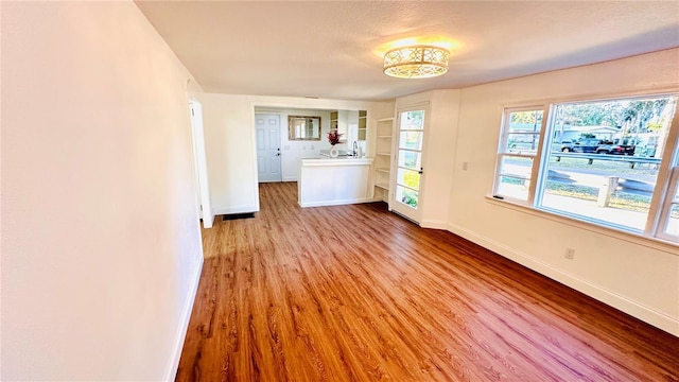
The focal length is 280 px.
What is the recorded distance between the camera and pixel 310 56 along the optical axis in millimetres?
2404

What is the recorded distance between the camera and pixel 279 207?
5680 mm

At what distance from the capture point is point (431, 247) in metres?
3.77

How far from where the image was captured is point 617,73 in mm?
2393

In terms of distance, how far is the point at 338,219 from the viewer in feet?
16.3

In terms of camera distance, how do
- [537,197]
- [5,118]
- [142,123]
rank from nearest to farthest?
1. [5,118]
2. [142,123]
3. [537,197]

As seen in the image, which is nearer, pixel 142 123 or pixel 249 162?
pixel 142 123

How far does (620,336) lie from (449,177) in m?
2.59

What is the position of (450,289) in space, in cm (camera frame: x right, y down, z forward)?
(110, 98, 277)

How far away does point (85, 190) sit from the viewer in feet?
3.01

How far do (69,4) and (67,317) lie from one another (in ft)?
3.14

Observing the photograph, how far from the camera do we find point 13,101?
63 centimetres

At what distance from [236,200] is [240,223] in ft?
2.10

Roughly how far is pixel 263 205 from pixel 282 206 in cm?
42

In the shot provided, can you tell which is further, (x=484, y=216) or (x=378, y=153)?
(x=378, y=153)

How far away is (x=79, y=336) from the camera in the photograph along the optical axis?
0.84 metres

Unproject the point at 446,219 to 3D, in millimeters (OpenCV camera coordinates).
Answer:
(1699, 448, 4441)

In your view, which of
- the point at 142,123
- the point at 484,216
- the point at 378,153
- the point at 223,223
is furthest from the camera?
the point at 378,153

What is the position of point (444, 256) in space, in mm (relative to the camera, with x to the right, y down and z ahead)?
(1315, 821, 3508)

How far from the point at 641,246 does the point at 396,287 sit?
2.07m

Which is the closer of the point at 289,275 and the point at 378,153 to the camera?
the point at 289,275

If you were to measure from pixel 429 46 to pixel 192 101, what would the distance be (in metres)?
2.74

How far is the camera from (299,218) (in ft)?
16.4
